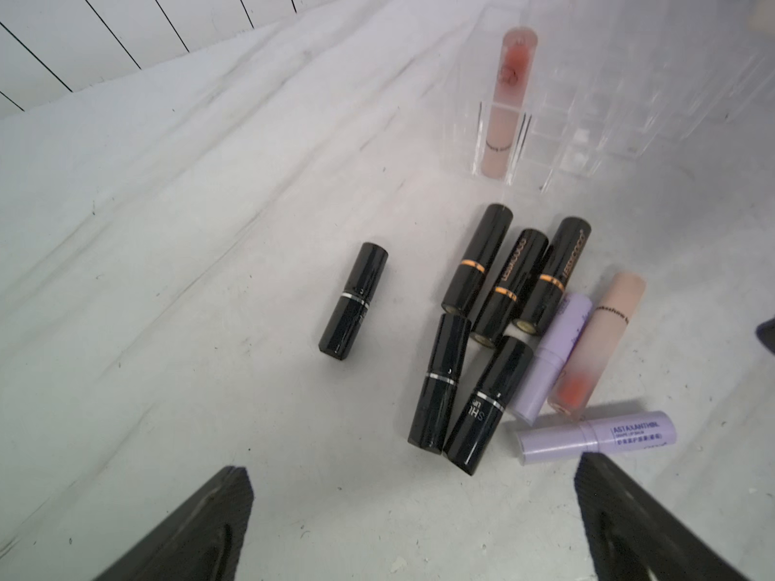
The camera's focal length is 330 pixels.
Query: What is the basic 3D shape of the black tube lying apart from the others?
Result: Cylinder
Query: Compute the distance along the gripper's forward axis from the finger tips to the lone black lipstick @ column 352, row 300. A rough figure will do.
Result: 5 in
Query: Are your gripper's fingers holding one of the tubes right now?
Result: No, they're empty.
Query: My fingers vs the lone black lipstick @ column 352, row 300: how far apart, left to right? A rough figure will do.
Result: left: 1 in
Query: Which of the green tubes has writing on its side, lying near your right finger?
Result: That tube is purple, not green.
